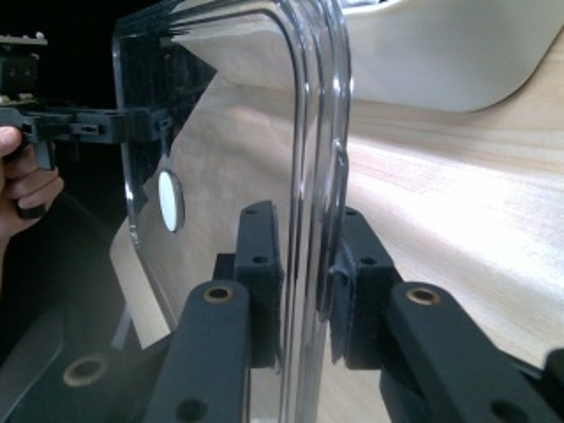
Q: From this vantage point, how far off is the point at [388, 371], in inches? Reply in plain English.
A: Looking through the camera, the point at [388, 371] is about 3.0 inches away.
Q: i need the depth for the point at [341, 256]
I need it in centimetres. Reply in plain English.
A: The point at [341, 256] sits 8.5 centimetres from the camera.
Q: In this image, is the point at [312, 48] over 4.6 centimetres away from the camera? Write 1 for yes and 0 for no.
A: 1
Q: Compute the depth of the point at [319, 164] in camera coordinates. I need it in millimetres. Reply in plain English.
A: The point at [319, 164] lies at roughly 82 millimetres from the camera.
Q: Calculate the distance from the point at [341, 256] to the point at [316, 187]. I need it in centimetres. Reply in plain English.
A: Straight-line distance, the point at [341, 256] to the point at [316, 187]: 1.6 centimetres.
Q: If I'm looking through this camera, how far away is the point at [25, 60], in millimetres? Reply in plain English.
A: The point at [25, 60] is at a depth of 317 millimetres.
